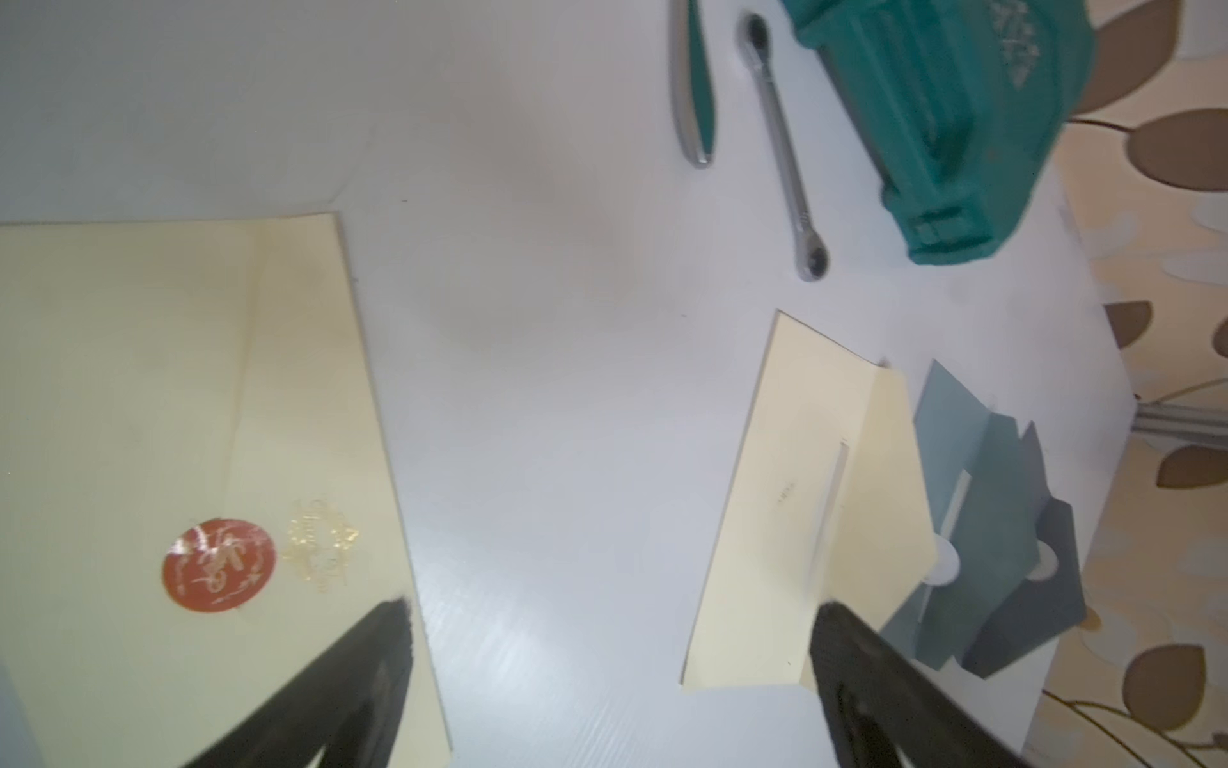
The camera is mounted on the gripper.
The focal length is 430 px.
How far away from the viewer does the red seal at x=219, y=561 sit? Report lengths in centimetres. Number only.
15.3
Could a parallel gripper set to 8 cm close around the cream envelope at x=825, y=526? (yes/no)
No
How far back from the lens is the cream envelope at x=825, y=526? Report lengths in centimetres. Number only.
30.1
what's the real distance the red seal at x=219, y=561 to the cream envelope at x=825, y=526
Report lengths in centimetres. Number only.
32.8
